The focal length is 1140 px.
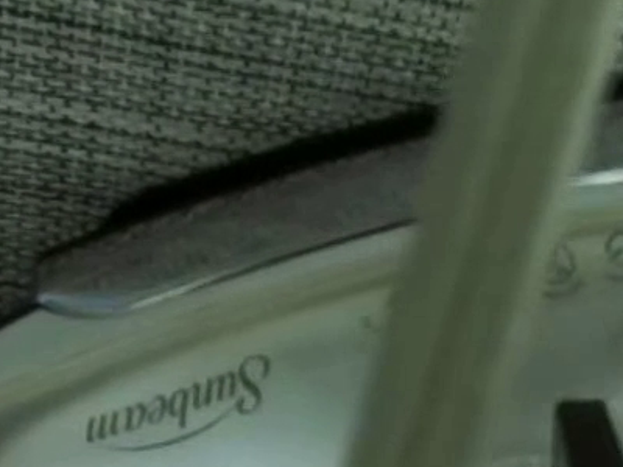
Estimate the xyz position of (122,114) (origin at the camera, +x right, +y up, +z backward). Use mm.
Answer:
(-31, 20, -199)

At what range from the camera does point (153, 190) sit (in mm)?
207

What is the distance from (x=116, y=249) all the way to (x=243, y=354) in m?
0.03

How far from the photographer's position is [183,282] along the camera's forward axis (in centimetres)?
18.2

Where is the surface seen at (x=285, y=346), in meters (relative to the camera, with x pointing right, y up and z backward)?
(-0.004, -0.018, -0.184)

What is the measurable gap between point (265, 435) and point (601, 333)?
0.186 ft

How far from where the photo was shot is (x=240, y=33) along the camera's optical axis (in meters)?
0.19

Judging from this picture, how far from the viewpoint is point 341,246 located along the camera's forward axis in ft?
0.58

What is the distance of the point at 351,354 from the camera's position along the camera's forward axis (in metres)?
0.18

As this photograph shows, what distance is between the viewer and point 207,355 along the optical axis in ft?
0.61

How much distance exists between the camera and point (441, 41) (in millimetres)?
197

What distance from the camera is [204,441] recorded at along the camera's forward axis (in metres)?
0.19

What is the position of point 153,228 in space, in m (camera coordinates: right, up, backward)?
(-0.026, 0.001, -0.197)

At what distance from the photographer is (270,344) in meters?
0.18
